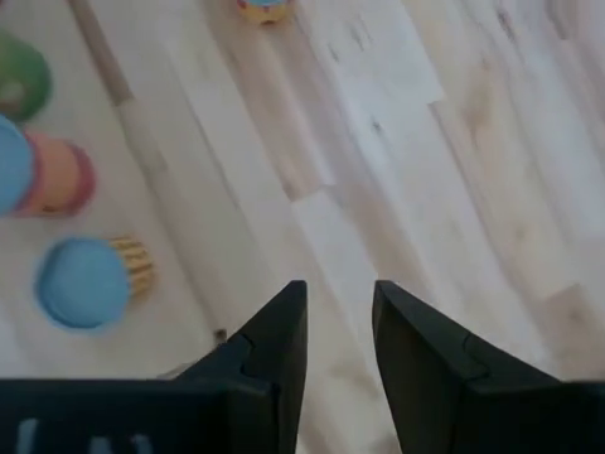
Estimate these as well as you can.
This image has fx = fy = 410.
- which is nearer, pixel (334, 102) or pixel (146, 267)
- pixel (146, 267)
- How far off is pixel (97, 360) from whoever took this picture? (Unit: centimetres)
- 33.2 cm
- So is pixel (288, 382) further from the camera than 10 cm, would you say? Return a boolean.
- false
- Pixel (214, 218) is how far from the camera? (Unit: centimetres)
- 37.7 cm
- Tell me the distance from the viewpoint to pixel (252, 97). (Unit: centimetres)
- 37.8 cm
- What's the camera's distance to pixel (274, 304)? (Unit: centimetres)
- 8.9 cm
